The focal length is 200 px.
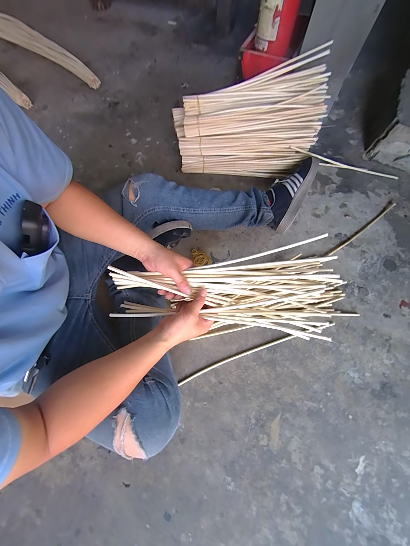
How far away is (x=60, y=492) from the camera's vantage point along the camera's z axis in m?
0.43

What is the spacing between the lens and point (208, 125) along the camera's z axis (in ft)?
2.26

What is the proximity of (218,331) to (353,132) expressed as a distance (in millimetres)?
986

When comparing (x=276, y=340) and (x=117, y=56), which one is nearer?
(x=276, y=340)

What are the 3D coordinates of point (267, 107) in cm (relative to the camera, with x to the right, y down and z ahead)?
(20.1, -53.5, 65.6)

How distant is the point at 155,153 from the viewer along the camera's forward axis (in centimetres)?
84.1

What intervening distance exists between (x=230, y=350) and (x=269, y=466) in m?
0.25

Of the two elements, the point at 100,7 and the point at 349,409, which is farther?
the point at 100,7

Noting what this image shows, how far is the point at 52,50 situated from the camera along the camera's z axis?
3.204ft

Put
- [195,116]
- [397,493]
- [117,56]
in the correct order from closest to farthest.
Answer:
[397,493] < [195,116] < [117,56]

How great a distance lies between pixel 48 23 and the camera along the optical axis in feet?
4.00

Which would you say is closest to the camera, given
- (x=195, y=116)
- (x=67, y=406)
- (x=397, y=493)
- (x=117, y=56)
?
(x=67, y=406)

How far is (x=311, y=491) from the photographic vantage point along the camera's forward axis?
0.43 m

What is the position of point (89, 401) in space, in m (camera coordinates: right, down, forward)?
(-0.177, 0.197, 0.312)

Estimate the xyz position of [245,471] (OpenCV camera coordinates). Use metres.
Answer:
(0.089, 0.434, 0.444)

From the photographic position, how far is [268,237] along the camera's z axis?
0.67 metres

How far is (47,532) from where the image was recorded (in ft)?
1.34

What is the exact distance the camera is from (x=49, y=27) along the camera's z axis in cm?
120.3

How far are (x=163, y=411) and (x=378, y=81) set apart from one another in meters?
1.43

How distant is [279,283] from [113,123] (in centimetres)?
98.9

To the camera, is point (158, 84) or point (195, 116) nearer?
point (195, 116)

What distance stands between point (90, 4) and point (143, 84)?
0.82 m

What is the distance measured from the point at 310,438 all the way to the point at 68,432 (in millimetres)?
494
